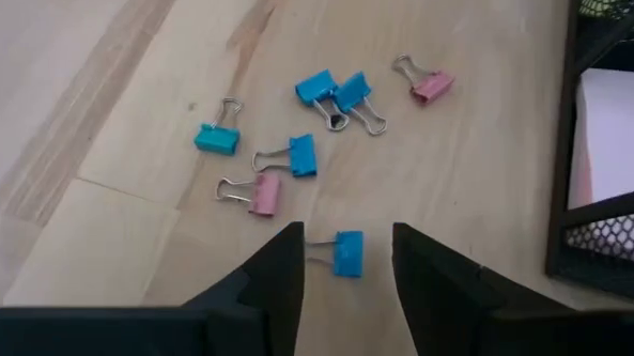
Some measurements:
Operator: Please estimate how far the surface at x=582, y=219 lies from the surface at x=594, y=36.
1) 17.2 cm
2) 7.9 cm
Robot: 2) 7.9 cm
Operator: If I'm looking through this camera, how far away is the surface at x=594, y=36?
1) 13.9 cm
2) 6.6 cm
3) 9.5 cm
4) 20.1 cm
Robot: 1) 13.9 cm
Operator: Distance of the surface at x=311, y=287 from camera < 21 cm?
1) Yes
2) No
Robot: 1) Yes
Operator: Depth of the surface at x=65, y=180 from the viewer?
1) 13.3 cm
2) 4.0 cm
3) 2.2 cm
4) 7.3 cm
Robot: 1) 13.3 cm
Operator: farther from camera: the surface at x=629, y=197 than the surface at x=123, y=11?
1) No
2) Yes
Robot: 1) No
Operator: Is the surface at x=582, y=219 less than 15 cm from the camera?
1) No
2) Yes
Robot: 2) Yes
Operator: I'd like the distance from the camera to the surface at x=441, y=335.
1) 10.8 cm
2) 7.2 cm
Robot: 2) 7.2 cm
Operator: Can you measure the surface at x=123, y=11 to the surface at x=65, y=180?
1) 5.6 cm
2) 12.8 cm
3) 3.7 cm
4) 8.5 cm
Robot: 4) 8.5 cm
